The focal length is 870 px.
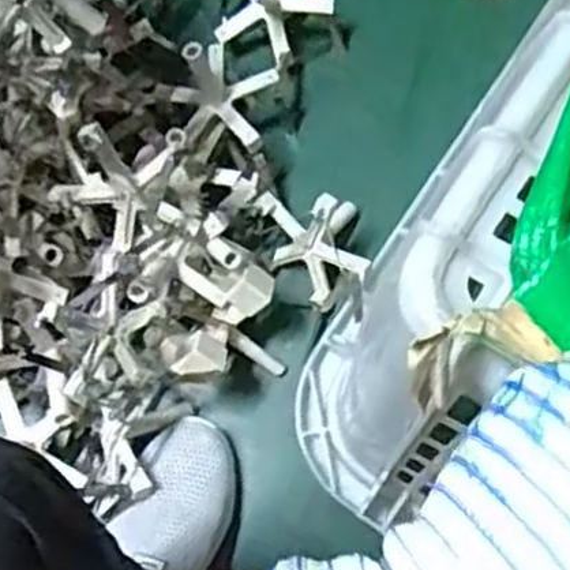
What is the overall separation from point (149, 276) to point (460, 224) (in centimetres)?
36.7

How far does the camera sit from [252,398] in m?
0.737

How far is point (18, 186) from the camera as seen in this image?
652 mm

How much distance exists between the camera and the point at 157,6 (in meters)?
0.846

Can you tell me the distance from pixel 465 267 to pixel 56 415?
42.6 cm

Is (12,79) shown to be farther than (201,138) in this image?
No

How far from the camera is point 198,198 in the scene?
70.7 centimetres

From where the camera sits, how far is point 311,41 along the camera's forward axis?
0.811 meters

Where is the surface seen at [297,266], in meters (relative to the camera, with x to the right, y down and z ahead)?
(0.011, -0.016, 0.748)

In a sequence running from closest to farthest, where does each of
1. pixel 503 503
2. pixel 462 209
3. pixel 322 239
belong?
1. pixel 503 503
2. pixel 462 209
3. pixel 322 239

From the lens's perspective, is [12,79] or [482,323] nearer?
[482,323]

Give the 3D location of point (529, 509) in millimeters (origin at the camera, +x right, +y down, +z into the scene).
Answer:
(58, 53, 200)

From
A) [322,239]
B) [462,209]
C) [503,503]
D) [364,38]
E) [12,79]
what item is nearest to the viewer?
[503,503]

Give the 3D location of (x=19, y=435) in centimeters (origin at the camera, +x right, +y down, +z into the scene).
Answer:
(-20.8, 11.9, 69.5)

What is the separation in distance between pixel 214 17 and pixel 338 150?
0.572ft

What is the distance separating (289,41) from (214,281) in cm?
24.1

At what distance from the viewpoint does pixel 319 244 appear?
707 millimetres

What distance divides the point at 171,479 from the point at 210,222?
0.200 m

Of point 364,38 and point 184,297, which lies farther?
point 364,38

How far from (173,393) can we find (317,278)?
0.155 m

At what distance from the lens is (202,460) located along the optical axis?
68.0 cm

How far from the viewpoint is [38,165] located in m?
0.664

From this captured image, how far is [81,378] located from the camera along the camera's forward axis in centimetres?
64.9
